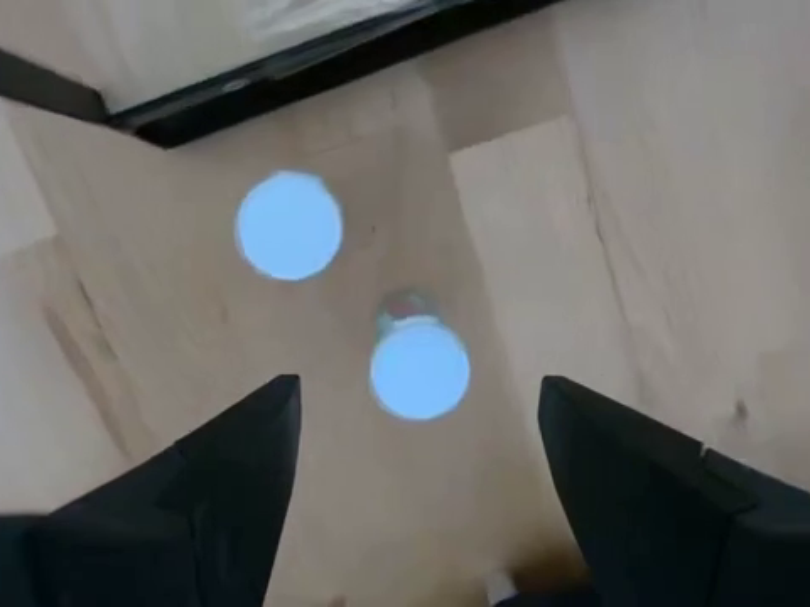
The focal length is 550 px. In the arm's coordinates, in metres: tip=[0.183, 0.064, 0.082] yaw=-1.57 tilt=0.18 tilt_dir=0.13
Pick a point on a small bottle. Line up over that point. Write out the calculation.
Small bottle: pixel (421, 371)
Going straight down, the gripper lands at: (422, 350)
Error right in the image ~ -0.001 m
Error up in the image ~ -0.005 m
Image right, in the arm's axes = (cos(yaw), sin(yaw)) = (cos(-1.57), sin(-1.57)) = (0.001, -1.000)
Image up, in the arm's axes = (-sin(yaw), cos(yaw)) = (1.000, 0.001)
Move = error right * image right + error up * image up = -0.001 * (0.001, -1.000) + (-0.005) * (1.000, 0.001) = (-0.005, 0.001) m
New position = tip + move = (0.183, 0.064) + (-0.005, 0.001) = (0.178, 0.065) m
Distance to move = sqrt((-0.005)**2 + 0.001**2) = 0.005 m
Lined up before moving (within 0.02 m)? 0.005 < 0.02, so yes
